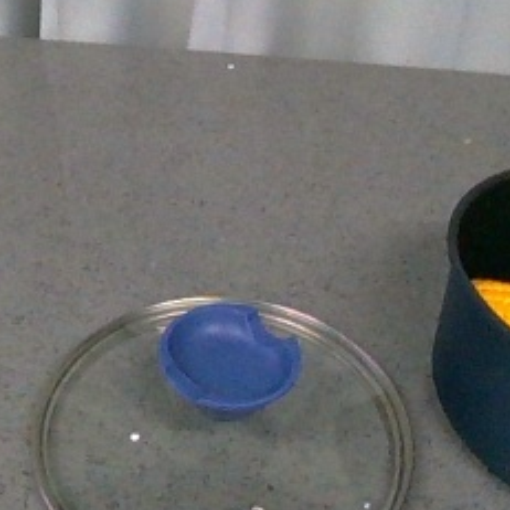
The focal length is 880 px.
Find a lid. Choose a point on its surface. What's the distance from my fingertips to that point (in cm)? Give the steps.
Where the fingertips would meet: pixel (270, 364), depth: about 10.2 cm
Lid: pixel (197, 502), depth: about 37.0 cm
Forward = object depth - fingertip depth = 37.0 - 10.2 = 26.8 cm
Right of the fingertips: about -0.7 cm
Down from the fingertips: about 11.5 cm
Straight-line distance = sqrt(forward^2 + right^2 + down^2) = sqrt(26.8^2 + (-0.7)^2 + 11.5^2) = 29.2 cm
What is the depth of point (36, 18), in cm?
78.3
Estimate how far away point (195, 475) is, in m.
0.383
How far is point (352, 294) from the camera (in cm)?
48.9
